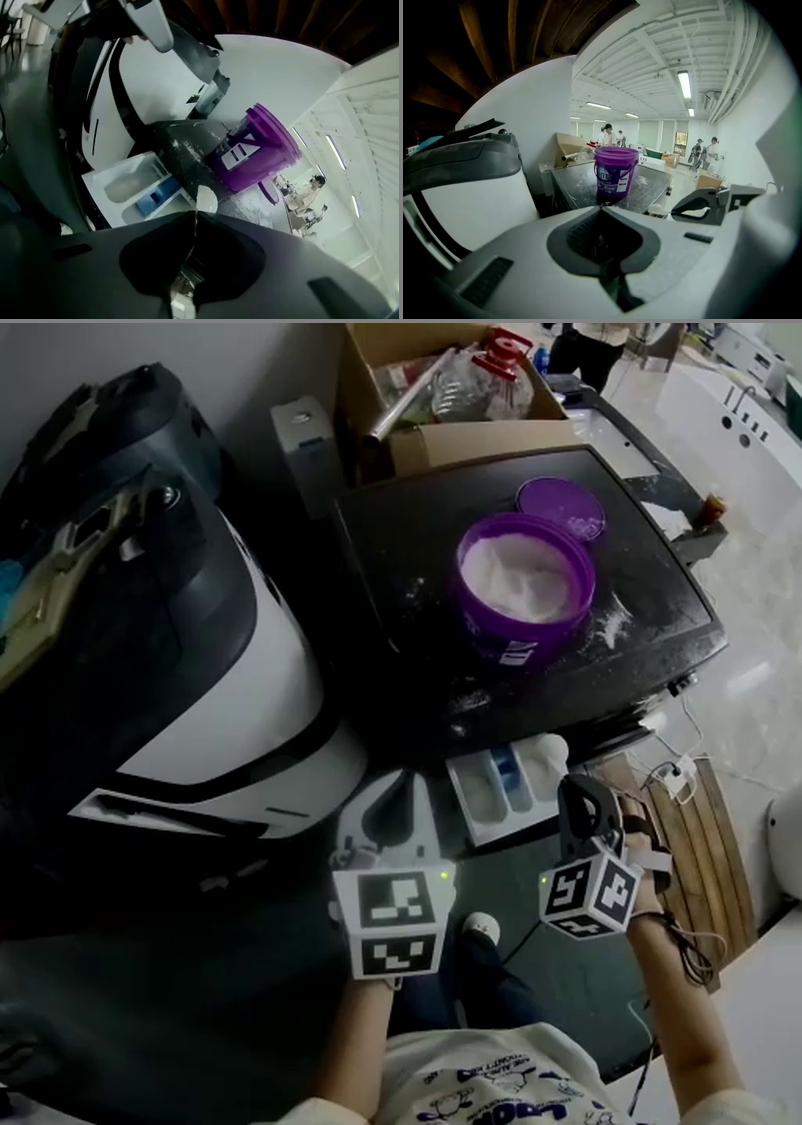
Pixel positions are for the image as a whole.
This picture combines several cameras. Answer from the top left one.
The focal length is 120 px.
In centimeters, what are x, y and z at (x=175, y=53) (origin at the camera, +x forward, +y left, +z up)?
(28.8, 7.4, 33.1)

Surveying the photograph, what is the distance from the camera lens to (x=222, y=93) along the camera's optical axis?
1065 millimetres

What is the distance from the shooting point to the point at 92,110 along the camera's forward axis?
1.280ft

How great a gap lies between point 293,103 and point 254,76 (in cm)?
57.9

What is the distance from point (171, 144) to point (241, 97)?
143.9cm

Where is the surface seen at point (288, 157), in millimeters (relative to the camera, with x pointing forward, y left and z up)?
(186, -161, 2)

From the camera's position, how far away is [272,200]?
1.324 feet

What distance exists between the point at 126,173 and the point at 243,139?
23.2 cm

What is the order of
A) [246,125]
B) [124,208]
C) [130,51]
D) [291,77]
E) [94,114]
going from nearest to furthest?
1. [124,208]
2. [246,125]
3. [130,51]
4. [94,114]
5. [291,77]

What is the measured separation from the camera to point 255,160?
21.4 cm

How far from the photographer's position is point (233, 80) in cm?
126.0

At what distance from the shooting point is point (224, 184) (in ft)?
0.841

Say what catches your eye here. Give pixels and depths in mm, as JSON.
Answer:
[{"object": "small white scoop", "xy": [206, 200], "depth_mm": 133}]

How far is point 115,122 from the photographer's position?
16.05 inches

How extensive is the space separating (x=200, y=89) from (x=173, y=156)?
0.452m

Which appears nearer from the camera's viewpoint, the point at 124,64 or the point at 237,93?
the point at 124,64

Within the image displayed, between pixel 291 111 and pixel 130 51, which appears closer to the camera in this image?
pixel 130 51

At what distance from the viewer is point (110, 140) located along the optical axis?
0.452 metres
